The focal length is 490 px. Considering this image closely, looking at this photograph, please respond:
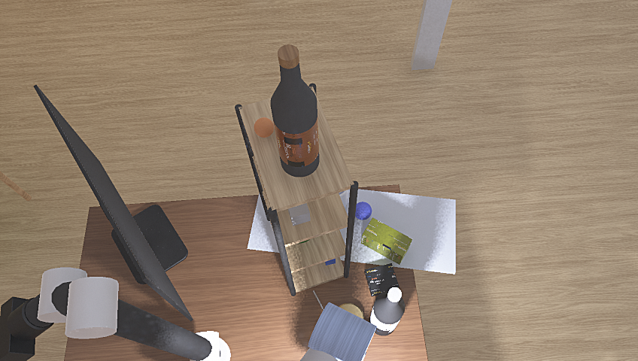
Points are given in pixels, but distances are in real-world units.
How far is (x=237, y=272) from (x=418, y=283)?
0.978 m

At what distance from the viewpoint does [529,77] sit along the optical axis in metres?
2.656

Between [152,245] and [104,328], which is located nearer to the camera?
[104,328]

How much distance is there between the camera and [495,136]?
8.150 ft

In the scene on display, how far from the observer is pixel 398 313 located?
1185 millimetres

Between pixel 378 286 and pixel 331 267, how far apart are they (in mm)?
146

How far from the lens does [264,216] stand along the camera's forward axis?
5.049 ft

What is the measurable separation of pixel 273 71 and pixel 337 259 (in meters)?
1.546

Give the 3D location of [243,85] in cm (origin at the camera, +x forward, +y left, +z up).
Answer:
(267.5, 41.4, 52.1)

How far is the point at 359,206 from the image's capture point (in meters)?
1.488

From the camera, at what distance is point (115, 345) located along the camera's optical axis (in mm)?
1364

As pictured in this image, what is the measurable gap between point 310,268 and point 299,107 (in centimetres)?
77.4

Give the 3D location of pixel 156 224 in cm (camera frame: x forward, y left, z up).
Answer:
(152.3, 50.5, -13.7)

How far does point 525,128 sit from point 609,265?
76.2 cm

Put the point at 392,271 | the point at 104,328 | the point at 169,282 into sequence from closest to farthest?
the point at 104,328 → the point at 169,282 → the point at 392,271

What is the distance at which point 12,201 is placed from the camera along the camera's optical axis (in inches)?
93.27

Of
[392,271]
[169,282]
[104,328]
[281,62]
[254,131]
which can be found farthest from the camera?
[392,271]

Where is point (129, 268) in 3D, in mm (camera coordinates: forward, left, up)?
(1458, 564, -261)

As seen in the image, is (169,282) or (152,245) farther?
(152,245)

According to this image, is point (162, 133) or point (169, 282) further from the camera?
point (162, 133)

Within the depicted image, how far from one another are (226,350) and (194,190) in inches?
46.86

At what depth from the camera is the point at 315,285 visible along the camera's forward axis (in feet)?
4.674

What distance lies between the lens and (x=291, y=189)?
928 mm
